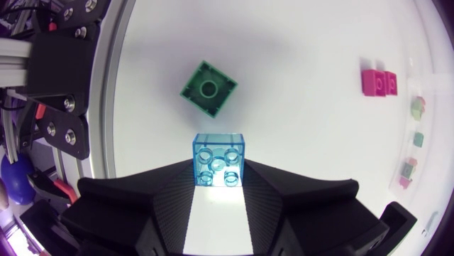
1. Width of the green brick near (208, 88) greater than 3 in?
Nope
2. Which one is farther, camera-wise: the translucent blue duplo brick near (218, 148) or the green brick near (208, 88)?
The green brick
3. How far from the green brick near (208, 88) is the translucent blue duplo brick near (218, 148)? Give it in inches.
2 in
